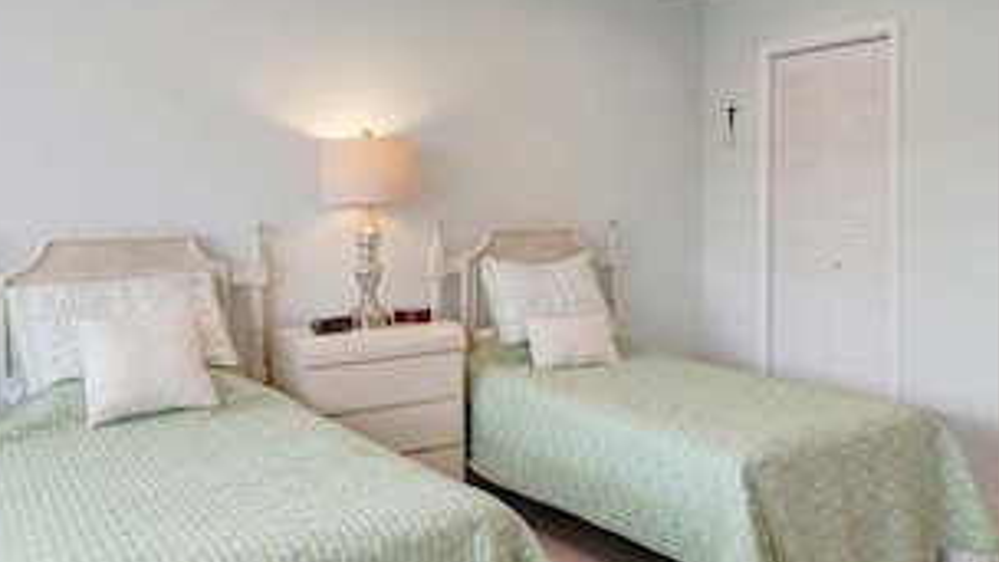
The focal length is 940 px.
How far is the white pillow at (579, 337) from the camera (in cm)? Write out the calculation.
Edge pixels: (527, 344), (615, 339)
Actual span ≈ 35.9 cm
Span in the image = √((615 - 527)² + (344 - 339)²) = 88 px
Depth = focal length · actual span / span in the image = 940 · 35.9 / 88 = 383.5 cm
